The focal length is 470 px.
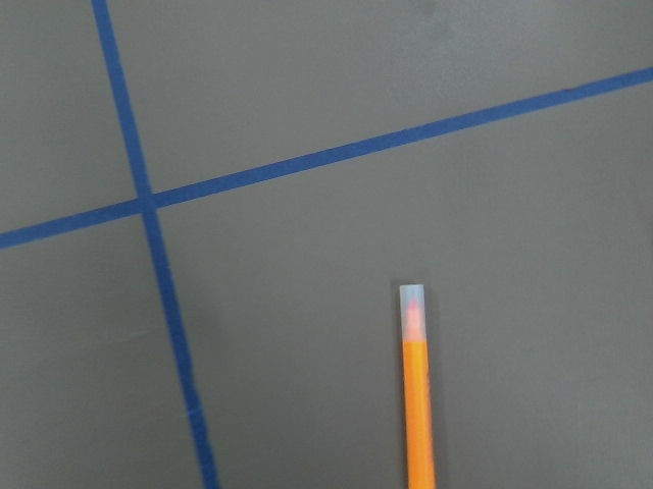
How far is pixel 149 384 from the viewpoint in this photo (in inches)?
11.76

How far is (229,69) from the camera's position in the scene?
32.3 cm

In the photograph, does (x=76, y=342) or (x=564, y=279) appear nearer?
(x=76, y=342)

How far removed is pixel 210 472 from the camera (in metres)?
0.295

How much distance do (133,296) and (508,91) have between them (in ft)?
0.952

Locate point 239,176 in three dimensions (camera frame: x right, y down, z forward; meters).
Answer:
(-0.058, -0.047, 0.316)

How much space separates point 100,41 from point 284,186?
0.525ft

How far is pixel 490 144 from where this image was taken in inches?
12.87

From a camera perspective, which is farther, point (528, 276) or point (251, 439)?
point (528, 276)

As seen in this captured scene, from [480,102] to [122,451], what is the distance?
0.329 meters

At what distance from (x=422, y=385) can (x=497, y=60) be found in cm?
23.0

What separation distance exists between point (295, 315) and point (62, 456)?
0.549ft

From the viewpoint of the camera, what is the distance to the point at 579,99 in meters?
0.334

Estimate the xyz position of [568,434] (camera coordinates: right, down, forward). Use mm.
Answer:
(158, 123, 309)

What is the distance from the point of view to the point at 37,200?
1.006 feet

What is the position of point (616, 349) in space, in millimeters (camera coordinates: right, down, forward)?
(194, 69, 316)

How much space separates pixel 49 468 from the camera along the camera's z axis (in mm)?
290

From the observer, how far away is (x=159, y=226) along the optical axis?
0.309m

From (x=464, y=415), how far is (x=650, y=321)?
0.470 ft

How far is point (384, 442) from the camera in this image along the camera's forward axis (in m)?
0.302
